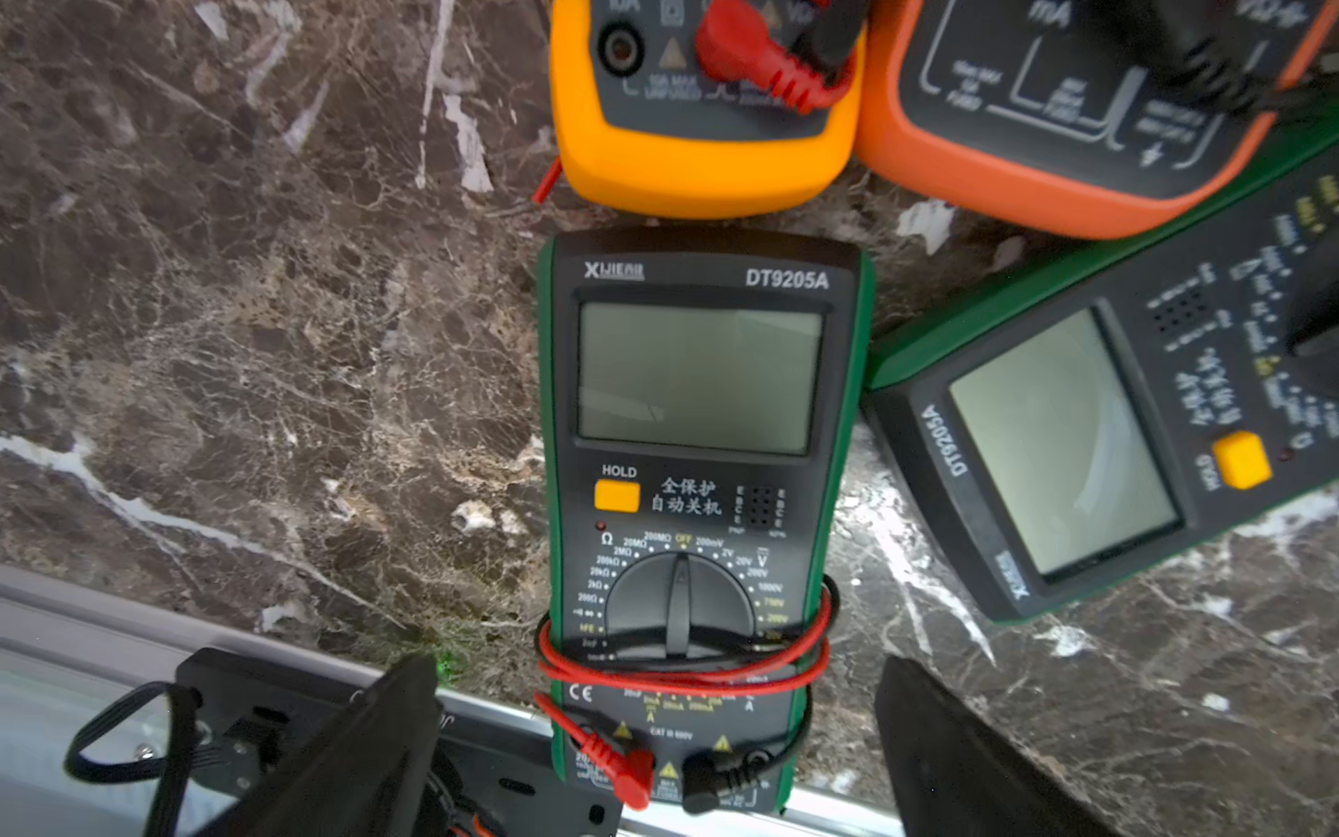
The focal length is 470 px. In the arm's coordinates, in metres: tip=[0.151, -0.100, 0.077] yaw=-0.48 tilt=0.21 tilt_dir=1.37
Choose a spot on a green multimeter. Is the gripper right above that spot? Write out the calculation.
Green multimeter: at (704, 333)
Spot straight below the gripper: (662, 567)
Offset right in the picture ~ 0.011 m
Offset up in the picture ~ 0.062 m
Picture right, in the arm's axes = (cos(yaw), sin(yaw)) = (cos(-0.48), sin(-0.48)) = (0.887, -0.462)
Picture up, in the arm's axes = (-sin(yaw), cos(yaw)) = (0.462, 0.887)
Move = offset right * picture right + offset up * picture up = 0.011 * (0.887, -0.462) + 0.062 * (0.462, 0.887) = (0.038, 0.050) m
New position = tip + move = (0.151, -0.100) + (0.038, 0.050) = (0.189, -0.050) m
Distance to move = sqrt(0.038**2 + 0.050**2) = 0.063 m
Lined up (within 0.02 m)? 0.063 >= 0.02, so no
